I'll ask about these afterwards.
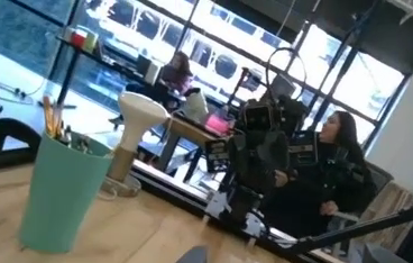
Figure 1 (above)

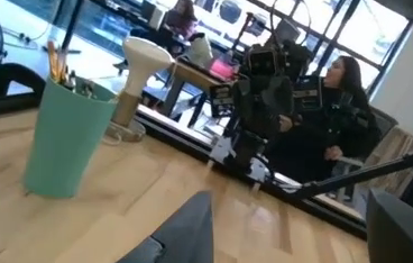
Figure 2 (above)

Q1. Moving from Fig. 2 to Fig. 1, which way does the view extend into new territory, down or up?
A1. up

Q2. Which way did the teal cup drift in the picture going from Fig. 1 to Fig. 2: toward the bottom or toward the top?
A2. toward the top

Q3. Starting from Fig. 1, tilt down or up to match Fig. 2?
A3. down

